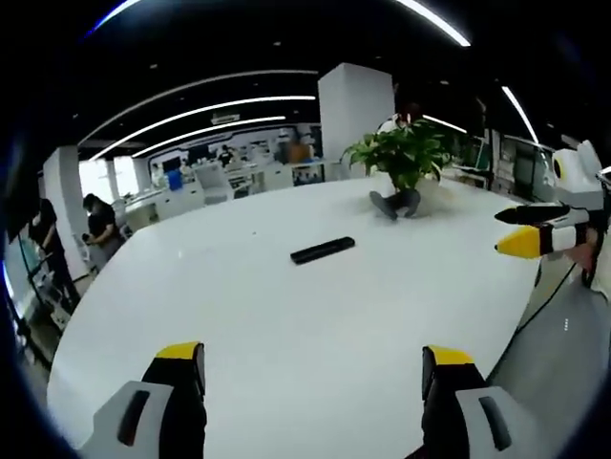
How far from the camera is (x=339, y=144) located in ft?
10.008

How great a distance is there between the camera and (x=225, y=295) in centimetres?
33.6

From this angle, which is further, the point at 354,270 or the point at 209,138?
the point at 209,138

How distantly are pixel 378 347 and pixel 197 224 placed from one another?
804 millimetres

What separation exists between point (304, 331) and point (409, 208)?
20.19 inches

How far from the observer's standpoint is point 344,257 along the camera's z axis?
1.376ft

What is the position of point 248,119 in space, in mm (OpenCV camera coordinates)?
(-1924, -3613, 4679)

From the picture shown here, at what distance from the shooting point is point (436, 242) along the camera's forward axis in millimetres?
441

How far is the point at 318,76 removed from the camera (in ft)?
9.481

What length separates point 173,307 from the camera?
0.304m

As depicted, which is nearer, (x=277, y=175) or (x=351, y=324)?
(x=351, y=324)

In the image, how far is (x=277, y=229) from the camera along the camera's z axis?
23.13 inches

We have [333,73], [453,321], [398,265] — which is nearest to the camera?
[453,321]

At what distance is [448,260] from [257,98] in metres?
5.260

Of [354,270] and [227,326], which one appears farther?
[354,270]

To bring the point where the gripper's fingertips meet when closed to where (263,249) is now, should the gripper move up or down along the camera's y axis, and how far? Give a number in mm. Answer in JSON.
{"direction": "up", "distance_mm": 44}

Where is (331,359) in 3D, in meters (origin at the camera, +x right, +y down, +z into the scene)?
(0.019, 0.135, 0.216)

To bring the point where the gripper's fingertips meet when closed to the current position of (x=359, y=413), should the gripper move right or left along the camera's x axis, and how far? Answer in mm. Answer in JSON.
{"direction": "right", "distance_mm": 46}

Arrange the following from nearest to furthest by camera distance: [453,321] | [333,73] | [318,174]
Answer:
[453,321], [333,73], [318,174]

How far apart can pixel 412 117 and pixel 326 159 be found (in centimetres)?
260.8

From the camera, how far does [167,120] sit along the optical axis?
3.078 meters

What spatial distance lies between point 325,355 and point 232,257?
335 millimetres

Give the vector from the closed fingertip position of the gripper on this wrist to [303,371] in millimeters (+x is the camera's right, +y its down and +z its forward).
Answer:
(-13, 95, 79)

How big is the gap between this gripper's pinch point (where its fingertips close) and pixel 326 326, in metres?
0.153

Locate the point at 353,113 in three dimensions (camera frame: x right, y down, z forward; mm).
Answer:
(573, -2040, 2578)

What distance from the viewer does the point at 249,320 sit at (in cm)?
28.1

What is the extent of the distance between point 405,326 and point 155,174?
6.083m
